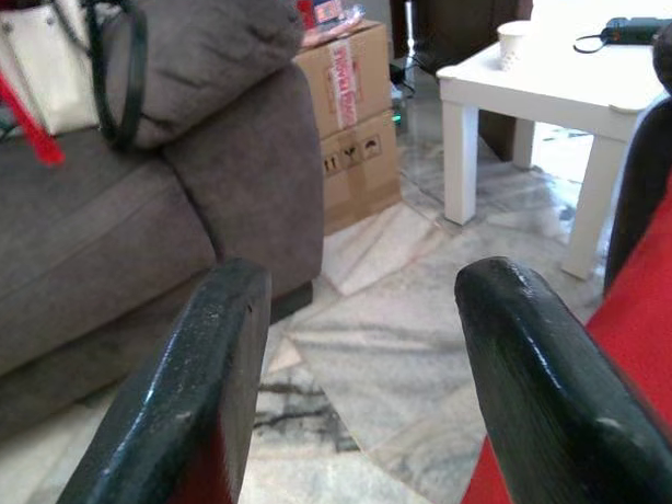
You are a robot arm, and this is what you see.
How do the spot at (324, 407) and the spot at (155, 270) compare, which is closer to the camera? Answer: spot at (155, 270)
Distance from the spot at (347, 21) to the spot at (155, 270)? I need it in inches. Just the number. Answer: 23.3
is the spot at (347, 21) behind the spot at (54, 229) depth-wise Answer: Yes
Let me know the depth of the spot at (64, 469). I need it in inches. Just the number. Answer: 29.5
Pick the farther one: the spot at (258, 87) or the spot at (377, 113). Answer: spot at (377, 113)
